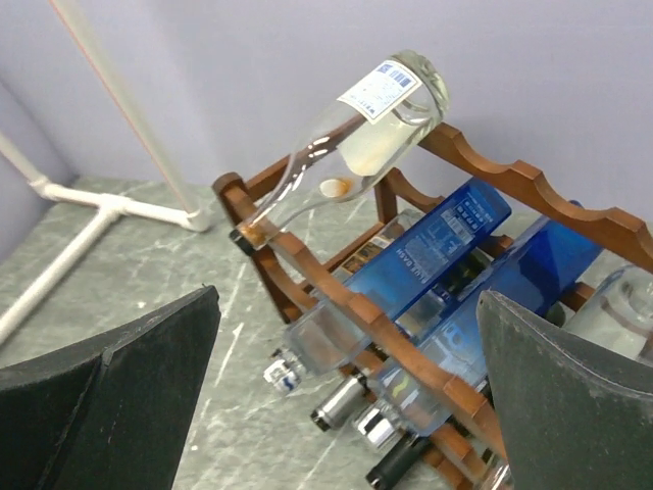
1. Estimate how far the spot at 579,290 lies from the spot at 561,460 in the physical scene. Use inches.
14.8 in.
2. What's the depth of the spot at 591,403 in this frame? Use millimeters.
71 mm.
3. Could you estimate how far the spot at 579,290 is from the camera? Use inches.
15.9 in.
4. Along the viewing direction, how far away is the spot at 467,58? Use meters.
0.543 m.
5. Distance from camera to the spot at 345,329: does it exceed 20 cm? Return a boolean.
True
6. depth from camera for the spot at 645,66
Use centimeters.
48.0 cm.
